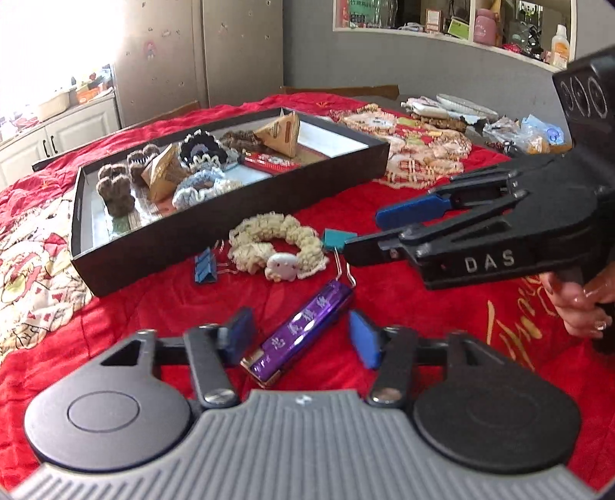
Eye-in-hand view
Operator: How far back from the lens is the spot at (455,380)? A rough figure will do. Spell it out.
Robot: Sixty-one millimetres.
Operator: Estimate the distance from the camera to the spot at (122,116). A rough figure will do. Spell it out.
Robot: One thousand forty-seven millimetres.
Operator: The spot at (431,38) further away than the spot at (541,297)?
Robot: Yes.
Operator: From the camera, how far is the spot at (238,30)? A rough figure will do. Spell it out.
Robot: One thousand one hundred thirty-three millimetres.
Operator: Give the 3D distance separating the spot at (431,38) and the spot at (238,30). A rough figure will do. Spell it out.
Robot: Nine hundred forty millimetres.
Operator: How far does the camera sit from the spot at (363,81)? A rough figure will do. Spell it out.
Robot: One thousand one hundred forty-five millimetres.
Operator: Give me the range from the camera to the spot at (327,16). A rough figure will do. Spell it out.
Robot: One thousand ninety-seven millimetres.
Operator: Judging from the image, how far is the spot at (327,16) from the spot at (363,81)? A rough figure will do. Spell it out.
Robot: Four hundred twenty-four millimetres.
